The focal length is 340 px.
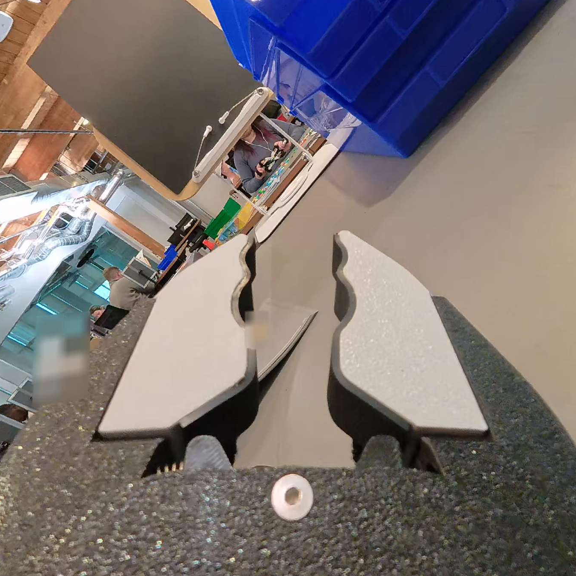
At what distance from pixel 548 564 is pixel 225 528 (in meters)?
0.042

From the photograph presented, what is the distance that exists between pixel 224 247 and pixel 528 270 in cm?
12.7

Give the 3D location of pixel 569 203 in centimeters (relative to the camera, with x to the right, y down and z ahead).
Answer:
(12.3, -3.7, 14.5)

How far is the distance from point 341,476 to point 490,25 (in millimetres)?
355

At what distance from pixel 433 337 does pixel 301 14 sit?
27.9 cm

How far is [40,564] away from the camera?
1.86 inches

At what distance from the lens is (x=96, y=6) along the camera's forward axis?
64.1 cm

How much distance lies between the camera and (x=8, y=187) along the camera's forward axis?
3.970m

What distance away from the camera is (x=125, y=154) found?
64.5cm

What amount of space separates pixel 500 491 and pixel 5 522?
0.075 metres

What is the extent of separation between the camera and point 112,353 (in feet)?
0.262

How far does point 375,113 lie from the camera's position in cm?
28.4

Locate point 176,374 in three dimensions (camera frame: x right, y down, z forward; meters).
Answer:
(-0.023, 0.018, 0.075)

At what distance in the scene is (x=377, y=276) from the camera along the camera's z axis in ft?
0.330

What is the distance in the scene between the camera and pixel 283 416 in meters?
0.229

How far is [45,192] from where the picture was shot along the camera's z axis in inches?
183.56

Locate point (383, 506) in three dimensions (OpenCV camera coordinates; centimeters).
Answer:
(1.4, 3.1, 5.1)
